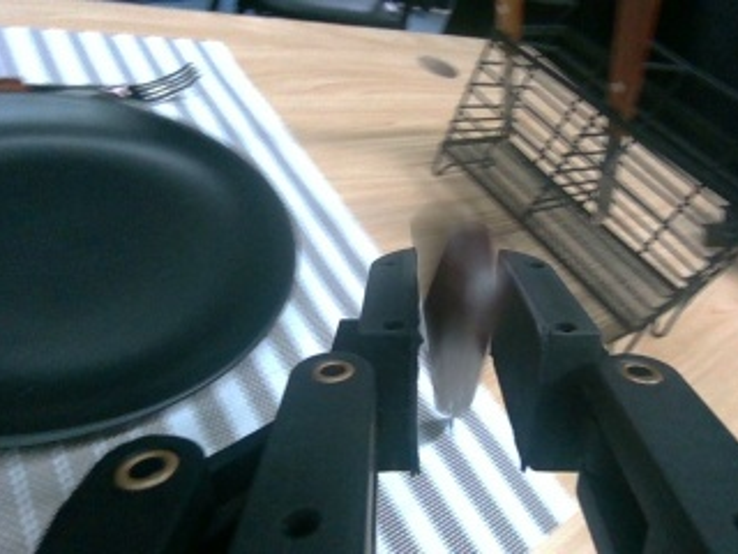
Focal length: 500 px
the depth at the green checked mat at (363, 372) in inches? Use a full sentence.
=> This photo doesn't show any green checked mat.
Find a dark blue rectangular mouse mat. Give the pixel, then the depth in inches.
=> The camera can't see the dark blue rectangular mouse mat from here.
Give a pixel on the mat, and its distance along the optical axis in inches.
=> (326, 245), 12.4 inches
Quick one: depth of the spot at pixel (100, 425) in inches? Use a full sentence.
=> The camera sees the spot at pixel (100, 425) at a depth of 7.1 inches.
